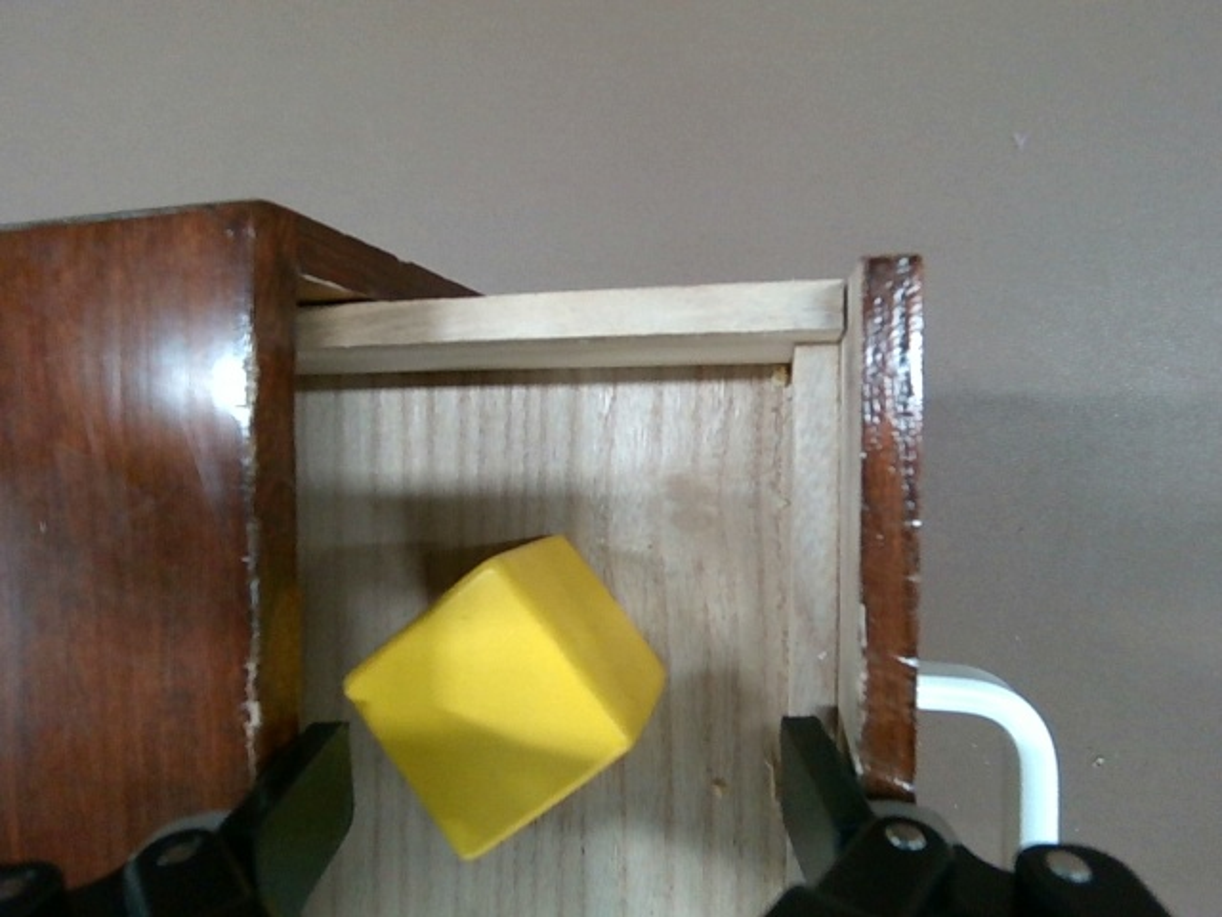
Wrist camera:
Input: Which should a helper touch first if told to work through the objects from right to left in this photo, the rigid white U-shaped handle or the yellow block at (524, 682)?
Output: the rigid white U-shaped handle
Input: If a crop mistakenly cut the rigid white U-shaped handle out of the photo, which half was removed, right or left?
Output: right
